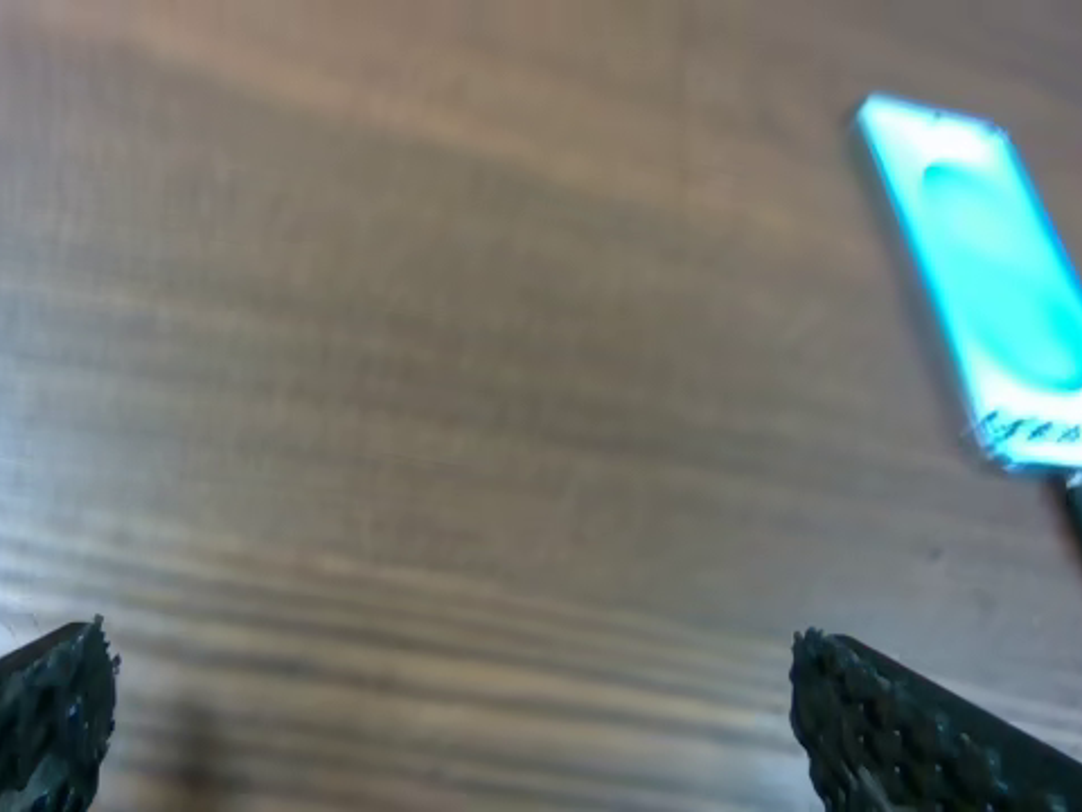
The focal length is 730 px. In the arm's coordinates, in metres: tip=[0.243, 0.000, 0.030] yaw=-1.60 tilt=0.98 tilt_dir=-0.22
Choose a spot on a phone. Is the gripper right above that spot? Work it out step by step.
Phone: at (1060, 420)
Going straight down, the gripper lands at: (397, 705)
Gap right in the picture ≈ 0.194 m
Gap up in the picture ≈ 0.084 m
Picture right, in the arm's axes = (cos(yaw), sin(yaw)) = (cos(-1.60), sin(-1.60)) = (-0.029, -1.000)
Picture up, in the arm's axes = (-sin(yaw), cos(yaw)) = (1.000, -0.029)
Move = gap right · picture right + gap up · picture up = 0.194 · (-0.029, -1.000) + 0.084 · (1.000, -0.029) = (0.078, -0.196) m
Goal = tip + move = (0.243, 0.000) + (0.078, -0.196) = (0.321, -0.196) m
Distance to move = √(0.078² + (-0.196)²) = 0.211 m
Lined up (within 0.02 m)? 0.211 ≥ 0.02, so no
